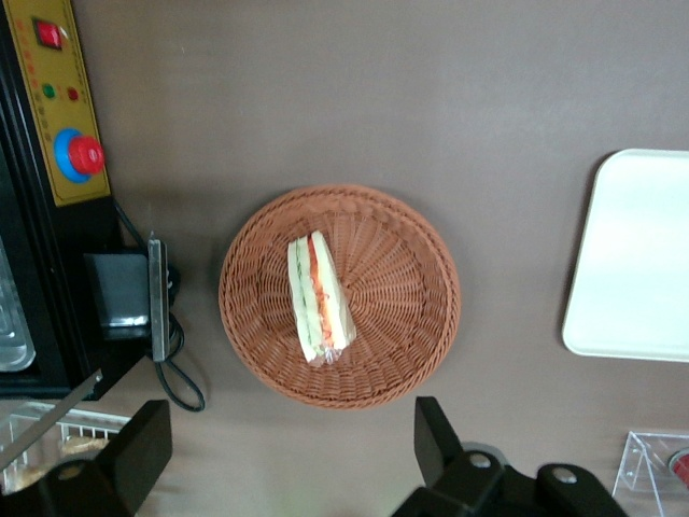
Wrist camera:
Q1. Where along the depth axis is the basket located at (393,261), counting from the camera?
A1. 52.6 cm

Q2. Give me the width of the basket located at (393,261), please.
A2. 29.1 cm

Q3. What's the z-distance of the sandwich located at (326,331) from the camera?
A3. 44.9 cm

